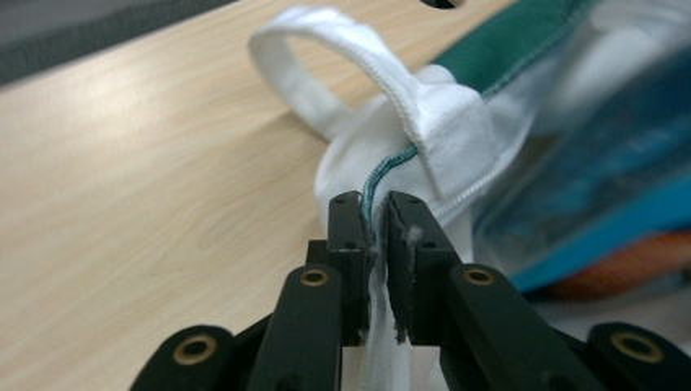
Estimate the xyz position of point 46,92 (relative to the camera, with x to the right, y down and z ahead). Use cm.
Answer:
(-18.5, -6.4, 21.7)

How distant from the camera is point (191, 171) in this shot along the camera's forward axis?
0.664ft

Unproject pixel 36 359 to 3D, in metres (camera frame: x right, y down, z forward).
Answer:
(-0.133, 0.070, 0.151)

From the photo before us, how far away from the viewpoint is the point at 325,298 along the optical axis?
0.211 ft

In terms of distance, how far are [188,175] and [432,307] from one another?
170 millimetres

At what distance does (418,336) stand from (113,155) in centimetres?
20.3

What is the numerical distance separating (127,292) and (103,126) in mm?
106

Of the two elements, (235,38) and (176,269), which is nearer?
(176,269)

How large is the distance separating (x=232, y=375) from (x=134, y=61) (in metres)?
0.249

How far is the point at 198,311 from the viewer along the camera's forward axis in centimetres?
16.7

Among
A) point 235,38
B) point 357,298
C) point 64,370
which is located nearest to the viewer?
point 357,298

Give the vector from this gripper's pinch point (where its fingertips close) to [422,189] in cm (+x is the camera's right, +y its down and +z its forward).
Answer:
(1.6, -0.9, 0.4)

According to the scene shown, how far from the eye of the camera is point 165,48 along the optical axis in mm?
246

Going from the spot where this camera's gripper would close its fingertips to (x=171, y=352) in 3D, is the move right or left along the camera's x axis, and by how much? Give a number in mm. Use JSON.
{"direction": "left", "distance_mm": 37}

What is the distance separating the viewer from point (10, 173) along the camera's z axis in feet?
0.622

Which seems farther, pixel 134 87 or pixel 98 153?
pixel 134 87

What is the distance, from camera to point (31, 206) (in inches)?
7.18

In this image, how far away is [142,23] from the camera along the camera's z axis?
1.077 m

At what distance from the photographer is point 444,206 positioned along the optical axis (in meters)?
0.125

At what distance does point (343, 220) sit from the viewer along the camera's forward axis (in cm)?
8.9

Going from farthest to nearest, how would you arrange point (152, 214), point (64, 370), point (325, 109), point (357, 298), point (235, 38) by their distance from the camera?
point (235, 38)
point (325, 109)
point (152, 214)
point (64, 370)
point (357, 298)

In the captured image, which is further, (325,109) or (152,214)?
(325,109)

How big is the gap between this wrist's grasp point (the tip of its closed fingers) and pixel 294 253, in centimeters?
8.4

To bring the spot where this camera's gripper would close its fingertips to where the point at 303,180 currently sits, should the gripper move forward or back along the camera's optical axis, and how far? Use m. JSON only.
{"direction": "forward", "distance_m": 0.094}

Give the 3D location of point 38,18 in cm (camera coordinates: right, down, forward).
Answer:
(-89.8, -51.8, 102.8)

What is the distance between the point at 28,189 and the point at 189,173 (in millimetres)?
81

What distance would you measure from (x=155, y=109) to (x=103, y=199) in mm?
65
